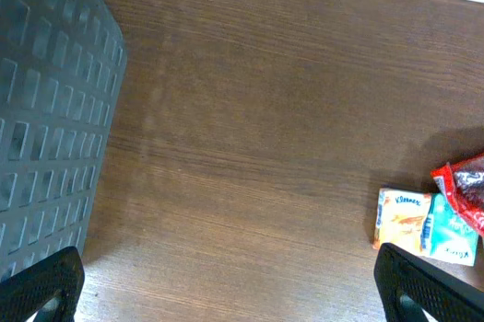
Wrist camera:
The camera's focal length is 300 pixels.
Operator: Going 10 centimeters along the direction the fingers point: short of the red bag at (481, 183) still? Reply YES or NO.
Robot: YES
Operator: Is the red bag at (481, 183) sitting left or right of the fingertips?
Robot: right
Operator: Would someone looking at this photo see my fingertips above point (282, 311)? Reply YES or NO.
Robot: YES
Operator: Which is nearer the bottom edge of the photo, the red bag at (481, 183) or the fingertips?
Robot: the fingertips
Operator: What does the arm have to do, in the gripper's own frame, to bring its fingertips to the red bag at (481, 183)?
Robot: right 27.7 centimeters, down 9.8 centimeters and forward 21.1 centimeters
